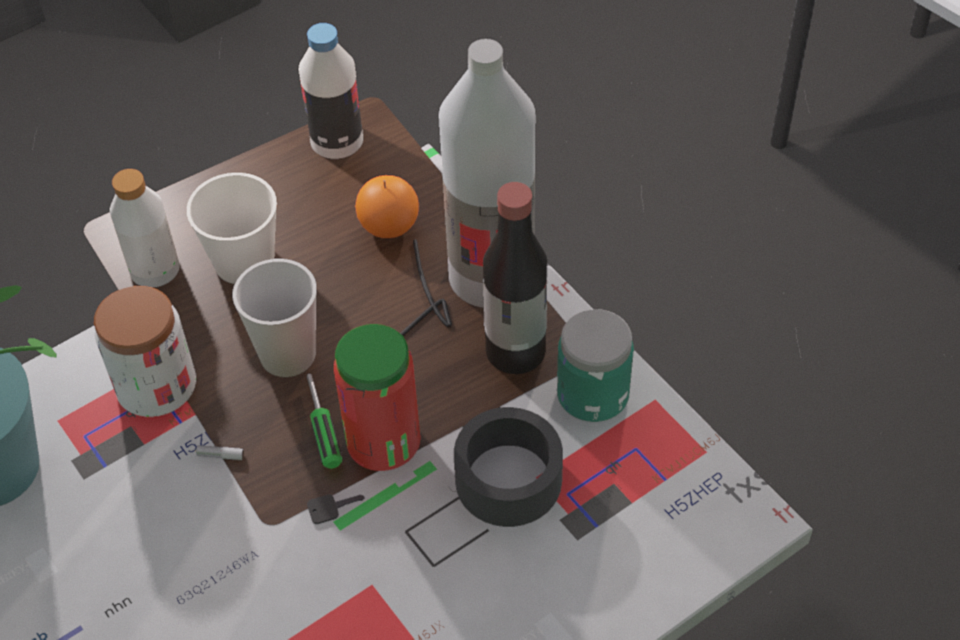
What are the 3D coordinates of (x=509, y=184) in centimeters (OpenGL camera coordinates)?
(2.6, 11.9, -135.4)

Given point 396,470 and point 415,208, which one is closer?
point 396,470

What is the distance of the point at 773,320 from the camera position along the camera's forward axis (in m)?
2.347

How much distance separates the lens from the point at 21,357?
7.668 ft

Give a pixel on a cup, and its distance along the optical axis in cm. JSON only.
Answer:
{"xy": [234, 217], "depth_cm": 160.2}

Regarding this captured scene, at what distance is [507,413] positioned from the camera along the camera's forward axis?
1.428 metres

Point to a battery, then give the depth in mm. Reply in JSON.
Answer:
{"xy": [220, 452], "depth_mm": 1454}

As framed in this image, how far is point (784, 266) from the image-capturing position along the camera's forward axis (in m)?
2.410

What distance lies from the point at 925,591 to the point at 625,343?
872mm

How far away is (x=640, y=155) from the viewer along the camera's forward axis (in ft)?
8.399

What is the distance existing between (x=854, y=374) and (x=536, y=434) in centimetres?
99.3

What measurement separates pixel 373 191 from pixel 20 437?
437mm

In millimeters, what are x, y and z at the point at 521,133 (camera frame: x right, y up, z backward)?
(37, 168, -1384)

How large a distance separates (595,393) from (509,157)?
0.234 m

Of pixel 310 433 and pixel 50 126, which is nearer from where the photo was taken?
pixel 310 433

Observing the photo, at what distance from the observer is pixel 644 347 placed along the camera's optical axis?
7.618ft

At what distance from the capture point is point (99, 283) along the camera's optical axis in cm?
242.1

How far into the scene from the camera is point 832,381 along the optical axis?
2.276m

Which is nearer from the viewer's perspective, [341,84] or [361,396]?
[361,396]
